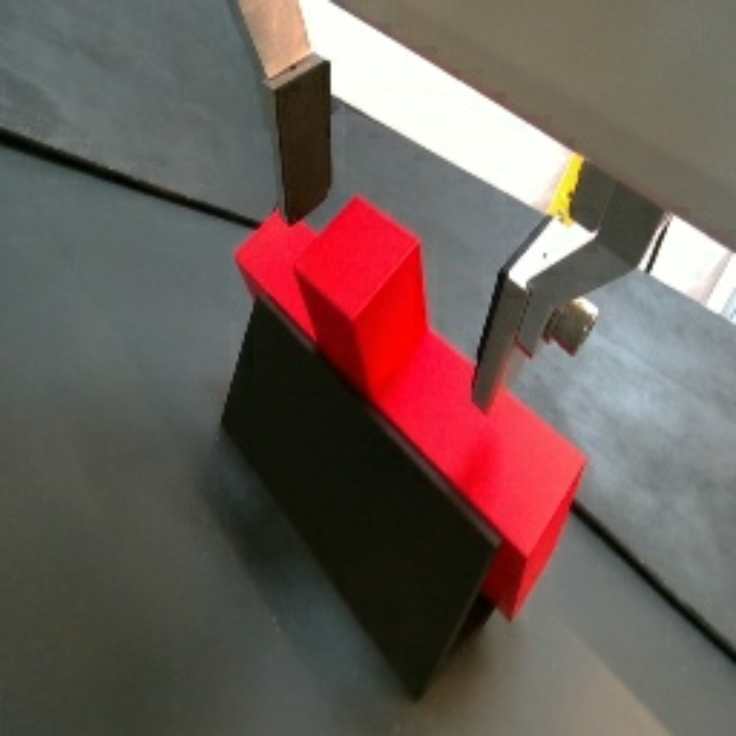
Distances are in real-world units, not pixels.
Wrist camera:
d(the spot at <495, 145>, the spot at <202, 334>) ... 55.6cm
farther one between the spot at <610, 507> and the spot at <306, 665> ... the spot at <610, 507>
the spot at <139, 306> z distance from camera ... 24.8cm
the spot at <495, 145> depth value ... 66.8cm
